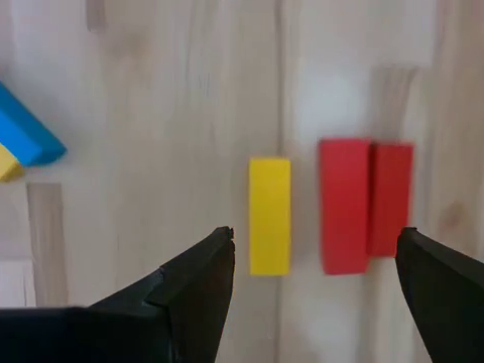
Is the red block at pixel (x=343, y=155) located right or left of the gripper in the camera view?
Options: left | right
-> right
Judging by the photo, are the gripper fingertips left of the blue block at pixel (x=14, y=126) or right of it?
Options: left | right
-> right
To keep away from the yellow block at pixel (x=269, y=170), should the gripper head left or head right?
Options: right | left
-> right
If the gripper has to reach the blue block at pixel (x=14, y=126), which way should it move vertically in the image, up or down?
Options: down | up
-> up
